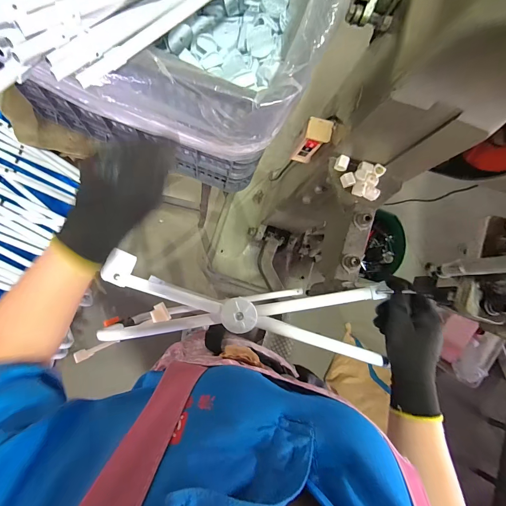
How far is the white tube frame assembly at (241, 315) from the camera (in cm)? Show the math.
Edge pixels: (100, 275), (383, 299)
Physical size ≈ 39.3 cm
Apparent size = √((383 - 100)² + (299 - 275)²) = 284 px
Focal length ≈ 310 px
Depth = focal length · physical size / apparent size = 310 · 39.3 / 284 = 42.9 cm
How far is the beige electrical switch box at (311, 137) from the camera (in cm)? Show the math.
Edge pixels: (325, 118), (303, 163)
Physical size ≈ 10.6 cm
Apparent size = √((325 - 303)² + (163 - 118)²) = 50 px
Depth = focal length · physical size / apparent size = 310 · 10.6 / 50 = 65.7 cm
